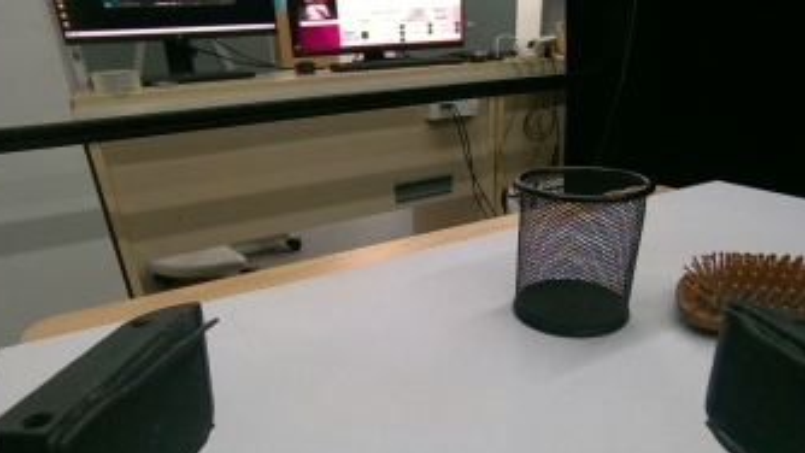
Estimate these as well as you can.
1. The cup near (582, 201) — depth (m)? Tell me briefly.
Maybe 0.315 m.
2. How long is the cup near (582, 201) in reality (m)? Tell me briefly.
It comes to about 0.126 m.
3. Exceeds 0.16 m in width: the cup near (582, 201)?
nope
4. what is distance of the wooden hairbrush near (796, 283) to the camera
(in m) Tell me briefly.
That's 0.357 m.
